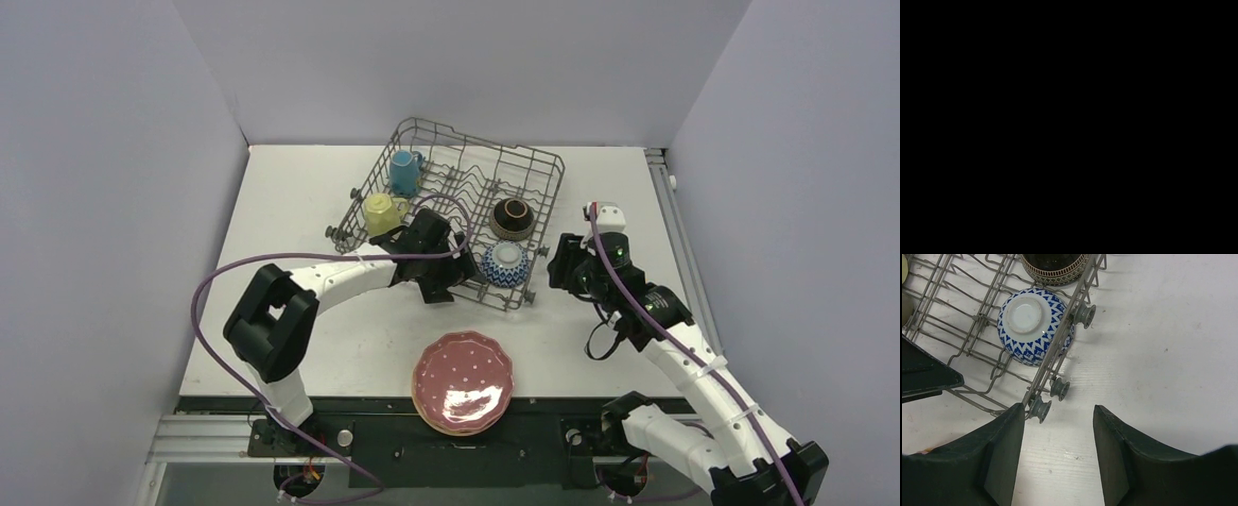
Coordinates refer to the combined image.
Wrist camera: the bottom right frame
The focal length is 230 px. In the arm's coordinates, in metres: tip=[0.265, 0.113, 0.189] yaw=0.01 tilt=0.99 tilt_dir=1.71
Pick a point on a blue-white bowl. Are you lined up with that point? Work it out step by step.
Blue-white bowl: pixel (1033, 325)
Spot straight below the gripper: (1085, 404)
Offset right in the image ~ -0.060 m
Offset up in the image ~ 0.103 m
Image right, in the arm's axes = (cos(yaw), sin(yaw)) = (cos(0.01), sin(0.01)) = (1.000, 0.010)
Image up, in the arm's axes = (-sin(yaw), cos(yaw)) = (-0.010, 1.000)
Move = offset right * image right + offset up * image up = -0.060 * (1.000, 0.010) + 0.103 * (-0.010, 1.000) = (-0.061, 0.102) m
Target = tip + move = (0.265, 0.113) + (-0.061, 0.102) = (0.204, 0.215) m
Distance to move = sqrt((-0.061)**2 + 0.102**2) = 0.119 m
Lined up (within 0.02 m)? 0.119 >= 0.02, so no
